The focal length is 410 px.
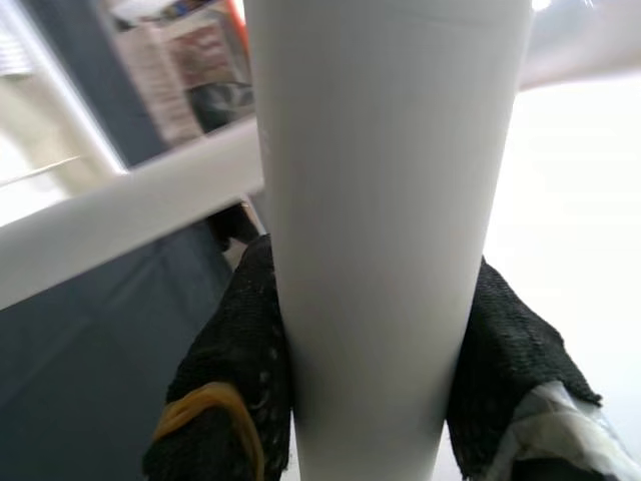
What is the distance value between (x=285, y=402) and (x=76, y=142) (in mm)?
434

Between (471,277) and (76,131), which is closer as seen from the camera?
(471,277)

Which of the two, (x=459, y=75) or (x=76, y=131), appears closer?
(x=459, y=75)

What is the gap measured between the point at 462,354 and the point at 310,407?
0.027 meters

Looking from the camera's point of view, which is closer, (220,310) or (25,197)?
(220,310)

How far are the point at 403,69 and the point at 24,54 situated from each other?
1.447 feet

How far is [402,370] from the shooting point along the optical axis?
0.199 feet

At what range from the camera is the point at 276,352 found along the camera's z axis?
0.061 meters

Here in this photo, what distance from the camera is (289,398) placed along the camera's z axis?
0.217 feet

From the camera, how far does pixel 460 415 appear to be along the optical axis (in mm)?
66

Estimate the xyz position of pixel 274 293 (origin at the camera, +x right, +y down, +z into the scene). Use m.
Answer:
(-0.008, 0.009, 0.068)

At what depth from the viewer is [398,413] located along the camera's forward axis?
66 millimetres

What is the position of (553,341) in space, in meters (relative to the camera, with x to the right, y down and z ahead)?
(0.033, 0.015, 0.058)

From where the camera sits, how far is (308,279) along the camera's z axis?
0.189 feet

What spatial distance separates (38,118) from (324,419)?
1.371 feet

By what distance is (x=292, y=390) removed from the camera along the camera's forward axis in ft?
0.228

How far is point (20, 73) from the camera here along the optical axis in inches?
13.92

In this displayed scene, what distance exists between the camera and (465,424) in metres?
0.064

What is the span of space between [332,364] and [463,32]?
4.9 centimetres

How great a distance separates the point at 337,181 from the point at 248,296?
1.01 inches

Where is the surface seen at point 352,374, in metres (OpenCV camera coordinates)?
(0.005, 0.021, 0.061)
